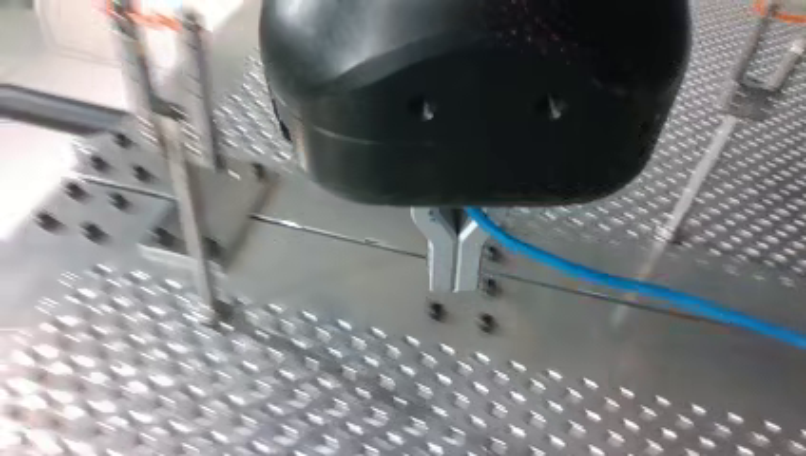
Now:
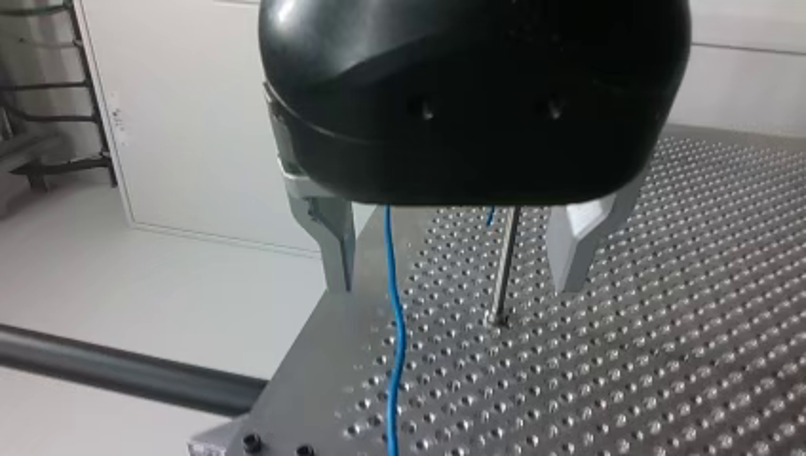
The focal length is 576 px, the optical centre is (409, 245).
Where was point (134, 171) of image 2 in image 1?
out of view
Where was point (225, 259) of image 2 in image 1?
hidden
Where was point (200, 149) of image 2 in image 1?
out of view
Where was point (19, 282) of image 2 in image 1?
out of view
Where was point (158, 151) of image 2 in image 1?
out of view
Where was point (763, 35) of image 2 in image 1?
out of view
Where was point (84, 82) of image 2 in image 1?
out of view
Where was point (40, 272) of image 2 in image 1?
out of view
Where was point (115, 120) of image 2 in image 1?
out of view
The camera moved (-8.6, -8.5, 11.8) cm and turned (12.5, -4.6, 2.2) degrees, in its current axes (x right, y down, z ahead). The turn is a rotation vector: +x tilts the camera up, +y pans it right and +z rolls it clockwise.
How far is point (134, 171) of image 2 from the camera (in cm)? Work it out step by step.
Same point in image 1: out of view, so can't triangulate
Estimated depth ≈ 168.4 cm
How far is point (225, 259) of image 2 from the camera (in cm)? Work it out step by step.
Same point in image 1: hidden, so can't triangulate
Estimated depth ≈ 167.7 cm
